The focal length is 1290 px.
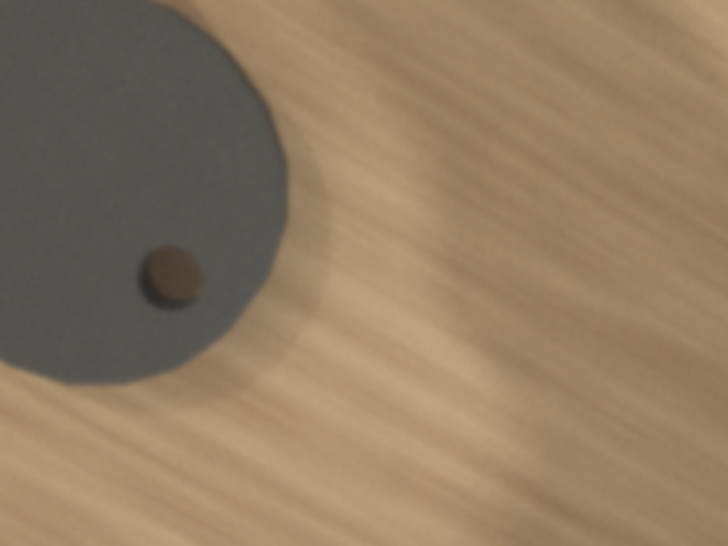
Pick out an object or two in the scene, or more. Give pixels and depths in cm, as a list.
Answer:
- key (6, 113): 7.6 cm

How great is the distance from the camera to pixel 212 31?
0.08m

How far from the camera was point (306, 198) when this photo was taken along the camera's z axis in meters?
0.08

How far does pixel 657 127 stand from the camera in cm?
7.7

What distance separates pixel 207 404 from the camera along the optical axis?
3.24 inches
